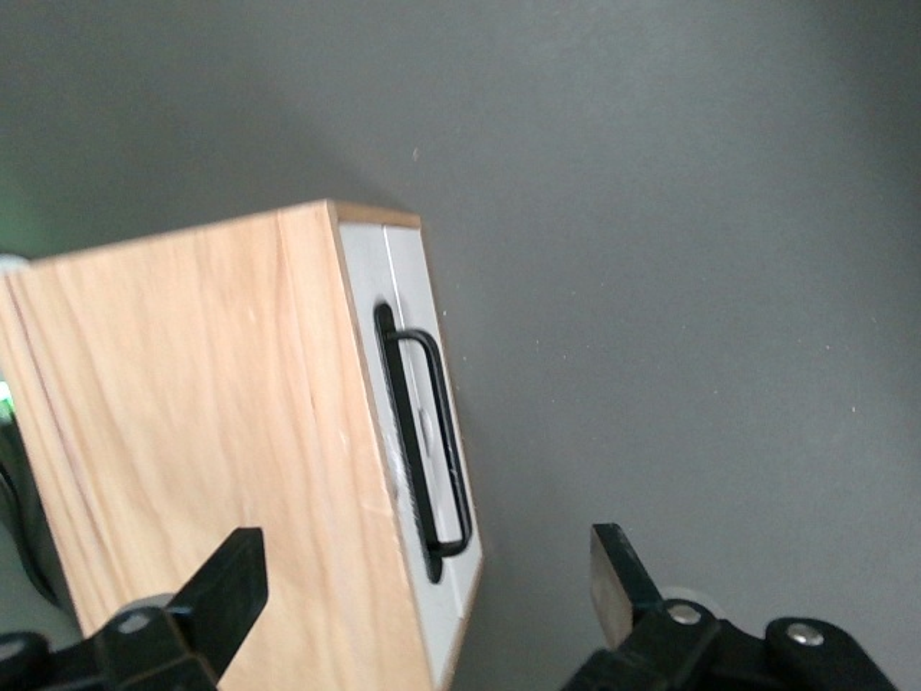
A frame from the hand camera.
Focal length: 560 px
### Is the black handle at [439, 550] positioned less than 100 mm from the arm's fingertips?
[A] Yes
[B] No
[B]

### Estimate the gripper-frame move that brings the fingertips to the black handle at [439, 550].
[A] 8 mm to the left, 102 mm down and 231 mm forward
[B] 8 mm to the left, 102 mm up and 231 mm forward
[A]

